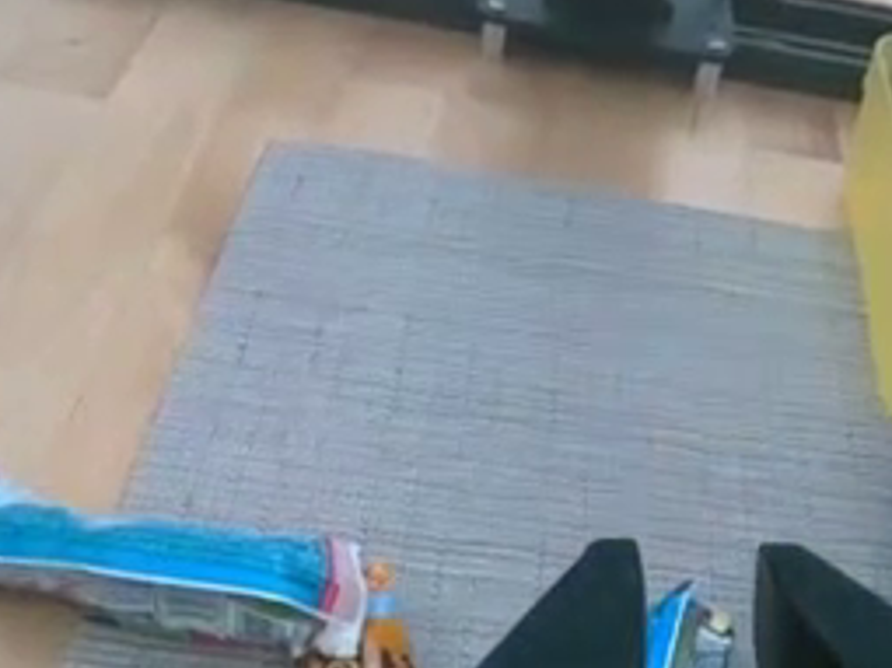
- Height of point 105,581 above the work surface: 2.6cm
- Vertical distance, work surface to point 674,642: 2.7cm
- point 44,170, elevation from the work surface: 0.0cm
